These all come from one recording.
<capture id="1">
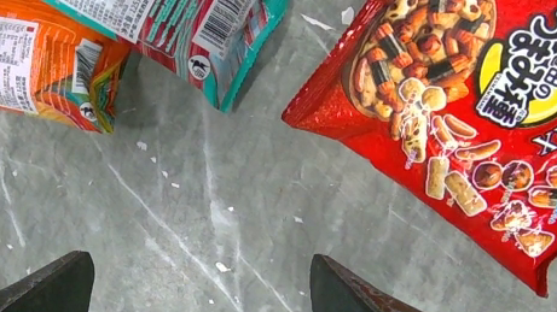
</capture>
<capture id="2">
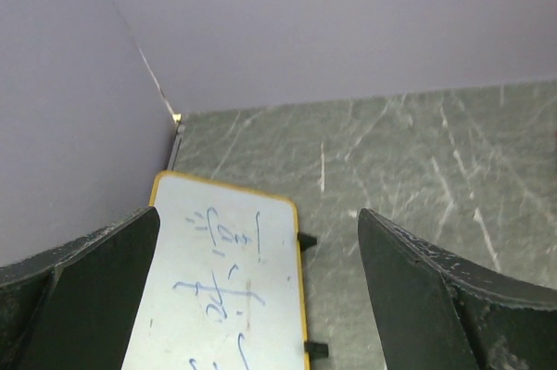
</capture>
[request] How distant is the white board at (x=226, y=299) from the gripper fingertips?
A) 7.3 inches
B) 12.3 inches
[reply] B
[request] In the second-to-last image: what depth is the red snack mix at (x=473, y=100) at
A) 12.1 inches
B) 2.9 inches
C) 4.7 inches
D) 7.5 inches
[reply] D
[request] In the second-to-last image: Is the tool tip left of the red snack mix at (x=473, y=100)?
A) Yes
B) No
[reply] A
